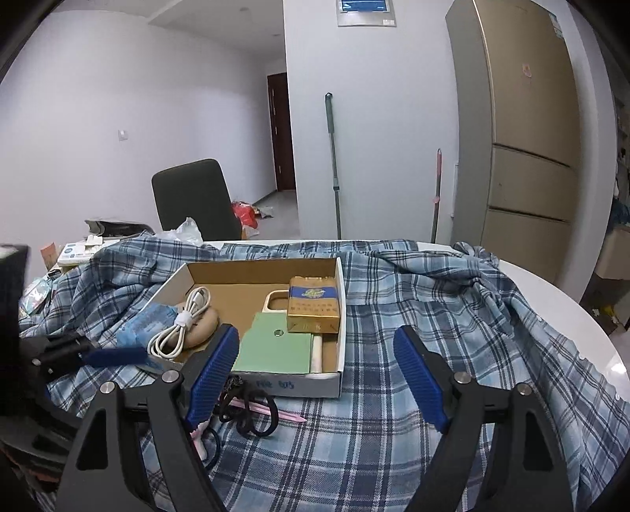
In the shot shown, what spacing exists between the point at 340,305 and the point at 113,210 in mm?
1851

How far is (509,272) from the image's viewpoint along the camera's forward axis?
1.094 ft

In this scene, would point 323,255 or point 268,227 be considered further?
point 268,227

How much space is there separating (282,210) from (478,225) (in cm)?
274.2

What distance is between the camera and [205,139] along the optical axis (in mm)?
2206

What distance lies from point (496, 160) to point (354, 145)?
771mm

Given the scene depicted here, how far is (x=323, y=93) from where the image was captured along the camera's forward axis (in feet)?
3.604

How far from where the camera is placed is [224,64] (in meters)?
2.115

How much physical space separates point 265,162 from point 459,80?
3.336m

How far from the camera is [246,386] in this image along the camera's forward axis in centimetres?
17.7

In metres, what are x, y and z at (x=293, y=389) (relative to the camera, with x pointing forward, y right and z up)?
(0.178, -0.016, -0.103)

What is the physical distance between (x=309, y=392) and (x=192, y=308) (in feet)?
0.541

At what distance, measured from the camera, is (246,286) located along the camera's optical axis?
345mm

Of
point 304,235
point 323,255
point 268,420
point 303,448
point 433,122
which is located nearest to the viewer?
point 303,448

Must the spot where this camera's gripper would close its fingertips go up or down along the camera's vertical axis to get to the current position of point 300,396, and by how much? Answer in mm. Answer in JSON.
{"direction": "down", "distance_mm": 79}

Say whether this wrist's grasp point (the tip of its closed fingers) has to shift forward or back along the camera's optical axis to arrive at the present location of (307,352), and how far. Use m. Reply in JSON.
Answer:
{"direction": "forward", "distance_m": 0.083}

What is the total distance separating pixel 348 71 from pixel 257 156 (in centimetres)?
266.2

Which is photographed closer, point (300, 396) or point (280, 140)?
point (300, 396)

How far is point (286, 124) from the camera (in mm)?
3587

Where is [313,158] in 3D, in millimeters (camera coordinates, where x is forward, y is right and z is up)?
(1297, -2, 596)

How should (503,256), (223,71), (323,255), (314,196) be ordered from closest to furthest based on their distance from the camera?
1. (323,255)
2. (503,256)
3. (314,196)
4. (223,71)

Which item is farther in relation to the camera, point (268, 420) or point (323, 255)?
point (323, 255)

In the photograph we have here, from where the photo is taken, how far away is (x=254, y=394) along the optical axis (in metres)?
0.175

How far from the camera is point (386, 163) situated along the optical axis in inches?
47.78

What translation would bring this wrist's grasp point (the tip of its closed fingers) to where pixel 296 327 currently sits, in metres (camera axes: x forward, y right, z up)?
(0.107, -0.018, -0.028)

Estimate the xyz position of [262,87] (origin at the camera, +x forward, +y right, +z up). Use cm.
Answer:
(315.1, -85.5, 288.7)

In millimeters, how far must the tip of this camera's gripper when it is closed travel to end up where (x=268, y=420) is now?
111
